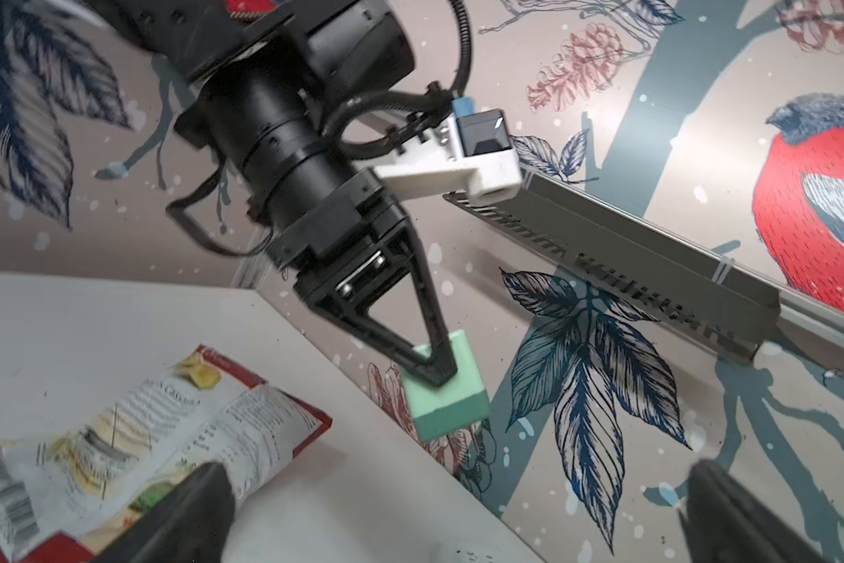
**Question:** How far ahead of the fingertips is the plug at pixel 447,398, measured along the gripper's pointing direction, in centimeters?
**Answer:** 10.9

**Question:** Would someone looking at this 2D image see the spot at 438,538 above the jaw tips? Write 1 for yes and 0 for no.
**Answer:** 0

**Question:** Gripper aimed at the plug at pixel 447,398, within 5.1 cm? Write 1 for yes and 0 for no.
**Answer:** 0

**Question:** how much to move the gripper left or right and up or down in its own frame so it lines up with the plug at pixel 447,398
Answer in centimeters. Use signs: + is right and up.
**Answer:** (-0.3, -9.3)

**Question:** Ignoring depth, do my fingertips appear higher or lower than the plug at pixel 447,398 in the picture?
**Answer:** lower

